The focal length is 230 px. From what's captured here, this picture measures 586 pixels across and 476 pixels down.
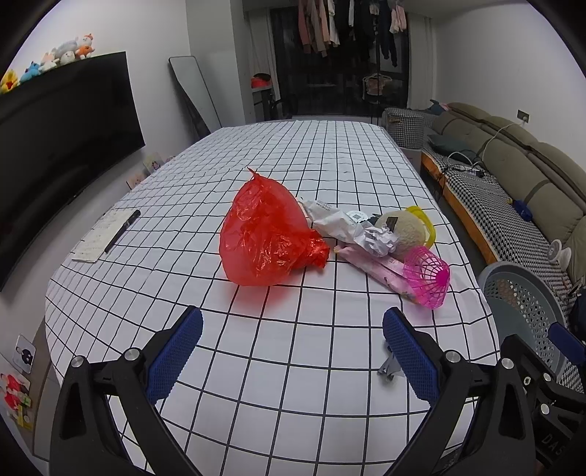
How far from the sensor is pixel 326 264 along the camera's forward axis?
28.8 centimetres

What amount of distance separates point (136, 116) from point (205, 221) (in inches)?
59.76

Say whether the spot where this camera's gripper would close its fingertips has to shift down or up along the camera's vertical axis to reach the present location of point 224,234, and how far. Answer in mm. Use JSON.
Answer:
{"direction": "up", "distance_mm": 46}

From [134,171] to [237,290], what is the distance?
1.670m

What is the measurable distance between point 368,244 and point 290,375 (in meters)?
0.165

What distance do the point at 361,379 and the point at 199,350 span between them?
0.548ft

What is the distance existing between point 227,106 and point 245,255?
243.6 cm

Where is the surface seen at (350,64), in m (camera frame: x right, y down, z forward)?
(0.882, -2.798, 2.564)

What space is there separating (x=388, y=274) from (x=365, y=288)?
33 mm

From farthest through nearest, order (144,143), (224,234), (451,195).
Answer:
(144,143), (451,195), (224,234)

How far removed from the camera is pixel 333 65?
2.630m

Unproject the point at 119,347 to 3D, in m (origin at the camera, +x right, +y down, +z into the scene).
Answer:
(-0.223, 0.130, 0.201)

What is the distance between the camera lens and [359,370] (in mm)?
183

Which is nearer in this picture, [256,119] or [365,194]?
[365,194]

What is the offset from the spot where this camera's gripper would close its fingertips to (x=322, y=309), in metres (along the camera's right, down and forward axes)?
(0.032, 0.036, 0.109)

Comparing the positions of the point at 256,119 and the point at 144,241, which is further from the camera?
the point at 256,119

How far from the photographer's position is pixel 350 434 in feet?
0.449

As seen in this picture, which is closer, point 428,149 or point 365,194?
point 365,194

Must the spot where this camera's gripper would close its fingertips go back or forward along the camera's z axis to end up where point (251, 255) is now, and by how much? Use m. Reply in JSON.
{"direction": "forward", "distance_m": 0.080}

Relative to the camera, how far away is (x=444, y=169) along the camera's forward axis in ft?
3.946

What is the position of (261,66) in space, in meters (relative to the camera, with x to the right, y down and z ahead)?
(-0.512, -2.865, 2.736)

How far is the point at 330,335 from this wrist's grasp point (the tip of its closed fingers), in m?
0.109

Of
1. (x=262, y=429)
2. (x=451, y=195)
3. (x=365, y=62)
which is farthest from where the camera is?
(x=365, y=62)

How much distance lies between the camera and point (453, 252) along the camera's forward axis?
0.917 feet

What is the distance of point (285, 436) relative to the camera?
5.55 inches

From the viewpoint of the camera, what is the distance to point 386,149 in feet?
2.042

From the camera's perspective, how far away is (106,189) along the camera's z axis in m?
1.087
